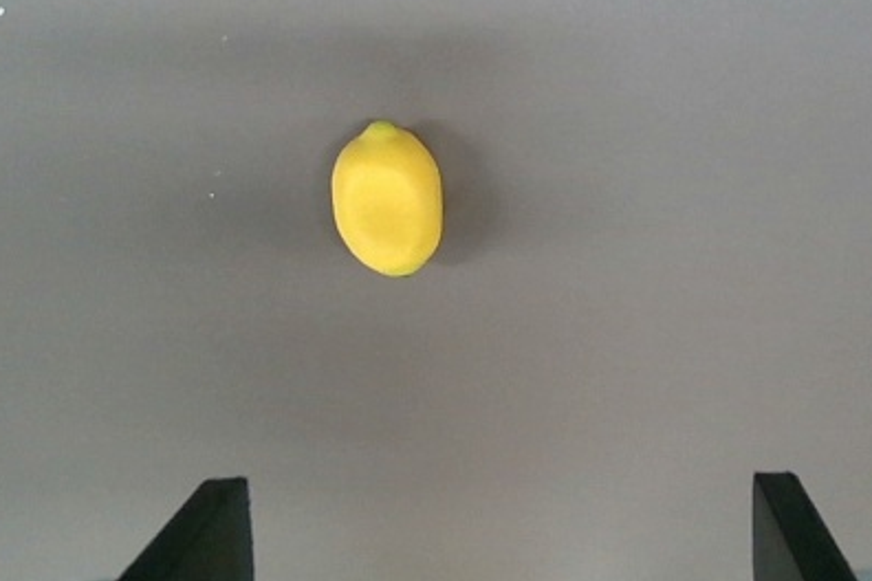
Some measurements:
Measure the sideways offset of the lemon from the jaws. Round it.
left 8 centimeters
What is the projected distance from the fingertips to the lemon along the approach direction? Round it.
about 32 centimeters
